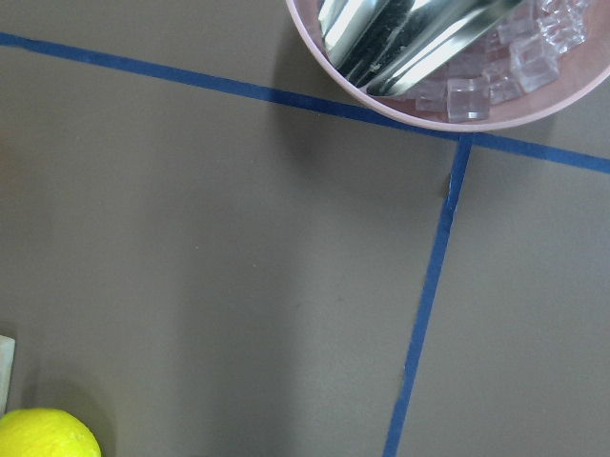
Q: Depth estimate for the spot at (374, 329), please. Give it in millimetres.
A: 339
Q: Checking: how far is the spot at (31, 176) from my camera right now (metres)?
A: 0.345
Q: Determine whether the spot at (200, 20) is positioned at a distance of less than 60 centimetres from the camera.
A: yes
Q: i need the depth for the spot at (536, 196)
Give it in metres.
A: 0.326
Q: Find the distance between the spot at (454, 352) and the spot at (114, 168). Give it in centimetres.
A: 29.7
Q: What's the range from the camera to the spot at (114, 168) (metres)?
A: 0.341
